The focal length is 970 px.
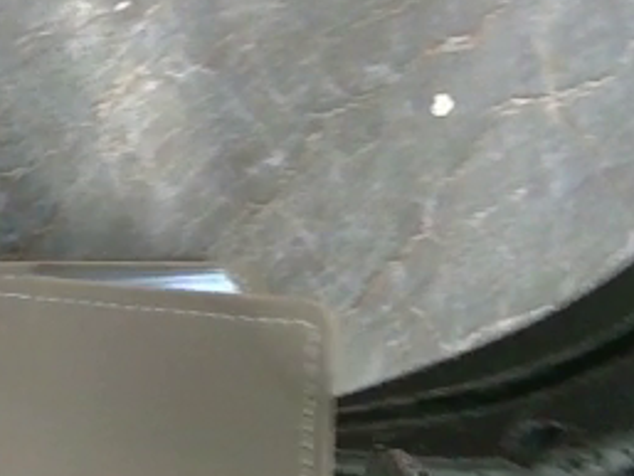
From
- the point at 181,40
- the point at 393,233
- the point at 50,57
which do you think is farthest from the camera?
the point at 393,233

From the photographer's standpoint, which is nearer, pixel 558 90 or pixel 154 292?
pixel 154 292

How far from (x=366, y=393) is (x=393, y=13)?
12.5 centimetres

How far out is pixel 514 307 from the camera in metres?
0.334

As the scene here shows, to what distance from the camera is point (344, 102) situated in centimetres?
26.2

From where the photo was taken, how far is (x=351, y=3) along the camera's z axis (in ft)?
0.849

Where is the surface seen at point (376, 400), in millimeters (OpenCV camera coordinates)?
(11, 30, 179)

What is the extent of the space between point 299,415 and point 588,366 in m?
0.046

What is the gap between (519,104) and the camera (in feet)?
1.045

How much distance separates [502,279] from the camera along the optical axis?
1.070ft

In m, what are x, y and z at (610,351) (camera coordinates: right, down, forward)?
(0.045, 0.018, 0.157)

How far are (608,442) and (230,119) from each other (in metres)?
0.127

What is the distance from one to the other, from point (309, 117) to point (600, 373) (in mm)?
123

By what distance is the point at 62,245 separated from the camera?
0.672 feet

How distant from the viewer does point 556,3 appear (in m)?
0.325

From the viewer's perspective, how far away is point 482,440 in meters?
0.157

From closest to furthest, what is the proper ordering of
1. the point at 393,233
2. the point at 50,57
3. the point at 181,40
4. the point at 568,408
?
1. the point at 568,408
2. the point at 50,57
3. the point at 181,40
4. the point at 393,233

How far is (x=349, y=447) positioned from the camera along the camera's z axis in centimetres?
17.1

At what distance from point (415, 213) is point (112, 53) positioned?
113 mm

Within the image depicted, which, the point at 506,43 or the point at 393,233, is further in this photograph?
the point at 506,43

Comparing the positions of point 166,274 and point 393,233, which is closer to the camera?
point 166,274

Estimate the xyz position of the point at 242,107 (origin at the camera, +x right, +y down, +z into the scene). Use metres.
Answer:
(-0.018, -0.031, 0.237)

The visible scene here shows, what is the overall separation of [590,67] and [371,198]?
0.370ft
